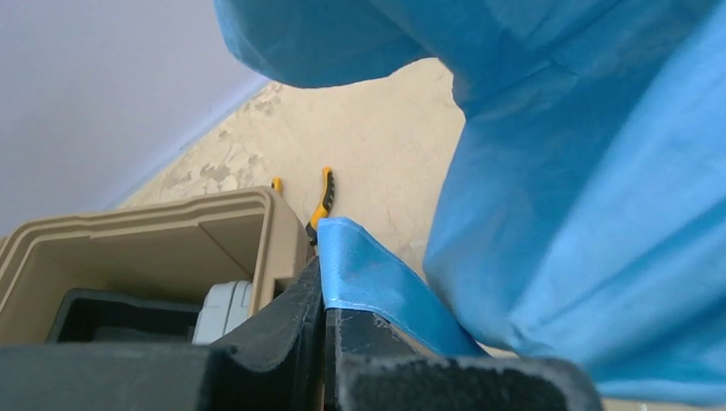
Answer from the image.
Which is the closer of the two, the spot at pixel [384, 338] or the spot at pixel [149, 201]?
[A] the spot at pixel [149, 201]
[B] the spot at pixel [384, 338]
B
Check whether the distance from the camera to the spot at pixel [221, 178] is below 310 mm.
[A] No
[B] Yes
A
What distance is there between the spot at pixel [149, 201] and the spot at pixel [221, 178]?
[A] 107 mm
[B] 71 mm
A
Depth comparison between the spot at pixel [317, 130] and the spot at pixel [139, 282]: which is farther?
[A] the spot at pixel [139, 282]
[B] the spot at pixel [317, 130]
B
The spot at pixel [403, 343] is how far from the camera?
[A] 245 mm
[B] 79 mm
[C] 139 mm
B
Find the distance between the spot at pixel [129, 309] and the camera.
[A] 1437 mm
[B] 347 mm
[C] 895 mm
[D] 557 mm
B
